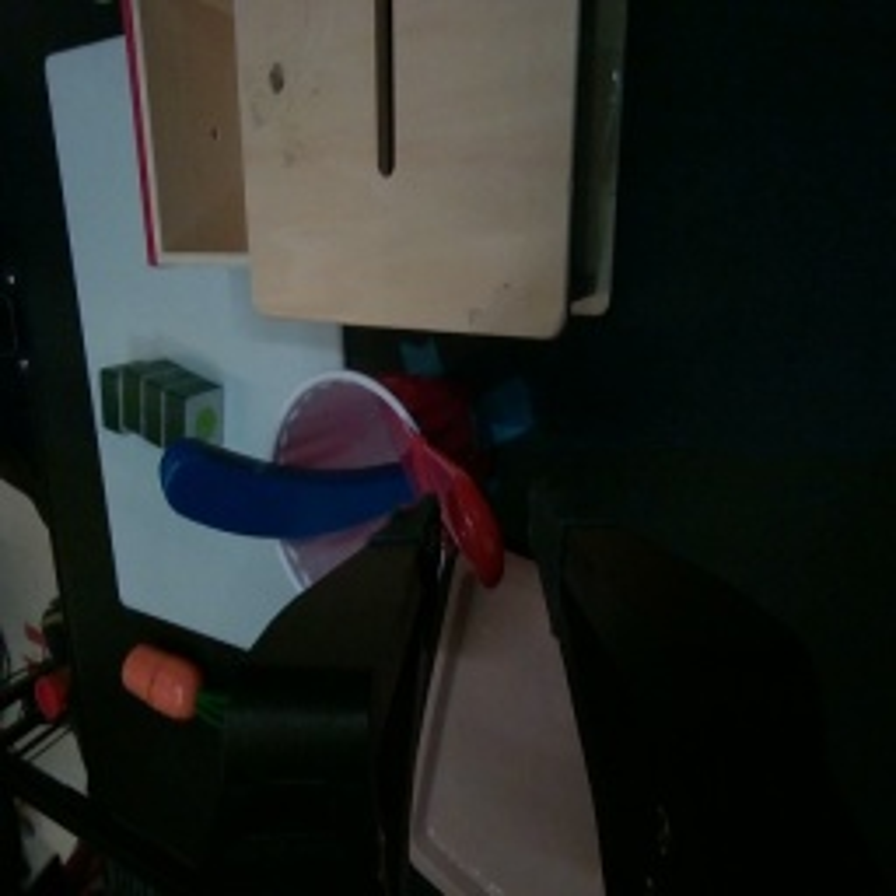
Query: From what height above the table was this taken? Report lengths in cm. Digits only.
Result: 31.4
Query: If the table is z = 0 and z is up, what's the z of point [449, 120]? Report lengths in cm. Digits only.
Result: 11.1
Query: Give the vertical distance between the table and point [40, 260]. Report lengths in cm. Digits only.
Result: 0.0
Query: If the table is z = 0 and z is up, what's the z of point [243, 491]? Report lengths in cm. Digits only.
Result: 13.8
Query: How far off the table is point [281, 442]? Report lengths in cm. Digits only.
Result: 10.6
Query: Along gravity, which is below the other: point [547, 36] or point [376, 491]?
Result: point [376, 491]
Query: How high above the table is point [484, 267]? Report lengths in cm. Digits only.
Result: 11.2
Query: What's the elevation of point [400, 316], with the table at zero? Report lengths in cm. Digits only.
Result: 11.1
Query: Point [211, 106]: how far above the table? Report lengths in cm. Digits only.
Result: 5.2
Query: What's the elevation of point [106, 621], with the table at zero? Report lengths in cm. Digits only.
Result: 0.0
